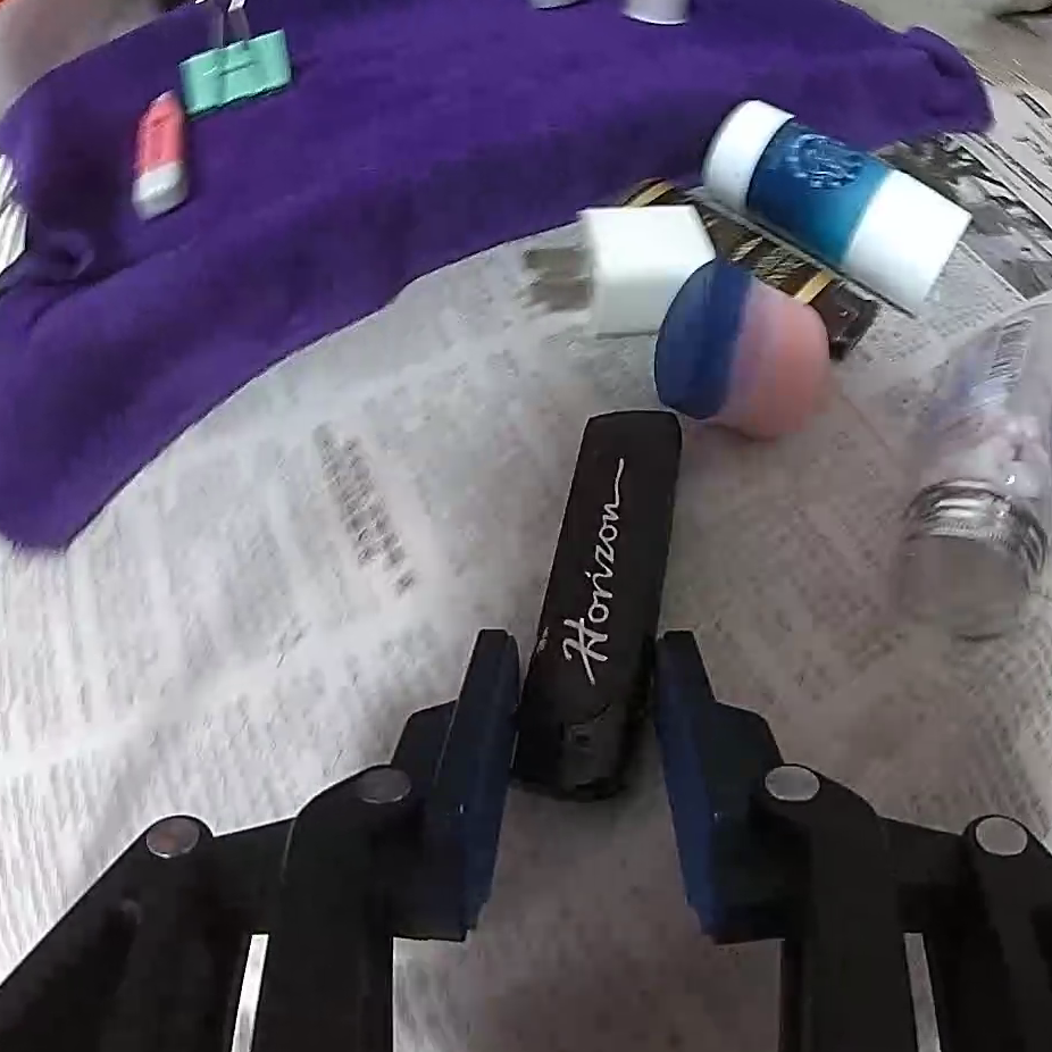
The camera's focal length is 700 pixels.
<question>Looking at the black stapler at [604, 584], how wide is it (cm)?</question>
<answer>Something like 2.1 cm.</answer>
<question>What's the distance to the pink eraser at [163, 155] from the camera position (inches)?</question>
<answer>It's about 7.6 in away.</answer>
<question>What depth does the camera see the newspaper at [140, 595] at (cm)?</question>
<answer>Depth: 13.1 cm.</answer>
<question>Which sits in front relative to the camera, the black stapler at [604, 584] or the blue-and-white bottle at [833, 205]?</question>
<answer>Pretty sure it's the black stapler.</answer>
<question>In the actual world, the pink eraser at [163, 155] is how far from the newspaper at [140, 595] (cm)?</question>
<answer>Roughly 15.9 cm in a straight line.</answer>
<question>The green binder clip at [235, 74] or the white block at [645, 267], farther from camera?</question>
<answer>the green binder clip</answer>
